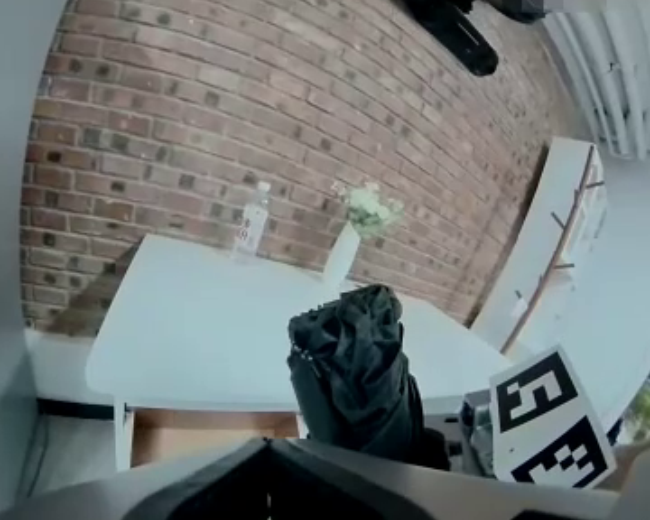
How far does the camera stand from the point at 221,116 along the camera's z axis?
0.678 meters

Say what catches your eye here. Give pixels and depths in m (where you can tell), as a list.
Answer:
- white counter [208, 325]: 0.366 m
- brick wall [226, 65]: 0.640 m
- water bottle [255, 217]
- drawer [208, 434]: 0.391 m

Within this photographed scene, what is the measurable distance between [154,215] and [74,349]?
1.679ft

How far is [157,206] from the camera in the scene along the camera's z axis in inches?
26.04

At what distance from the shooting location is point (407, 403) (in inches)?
6.78

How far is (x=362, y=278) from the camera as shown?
1118 mm

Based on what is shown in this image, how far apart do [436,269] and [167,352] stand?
128.7 centimetres

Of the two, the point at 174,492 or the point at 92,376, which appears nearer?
the point at 174,492

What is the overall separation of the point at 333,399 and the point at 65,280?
85.1 centimetres

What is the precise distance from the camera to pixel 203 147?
2.227 ft

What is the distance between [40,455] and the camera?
0.425 m

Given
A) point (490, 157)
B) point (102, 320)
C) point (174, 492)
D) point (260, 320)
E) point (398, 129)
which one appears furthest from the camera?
point (490, 157)

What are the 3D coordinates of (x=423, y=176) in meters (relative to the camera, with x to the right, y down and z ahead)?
(0.392, -0.334, 1.098)

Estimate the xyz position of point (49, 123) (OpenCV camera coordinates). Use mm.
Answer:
(-649, -385, 448)

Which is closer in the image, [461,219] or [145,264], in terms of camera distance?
[145,264]

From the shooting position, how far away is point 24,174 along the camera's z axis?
1.441 feet

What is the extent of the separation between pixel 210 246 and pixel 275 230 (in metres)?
0.212

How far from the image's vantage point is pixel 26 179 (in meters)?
0.446
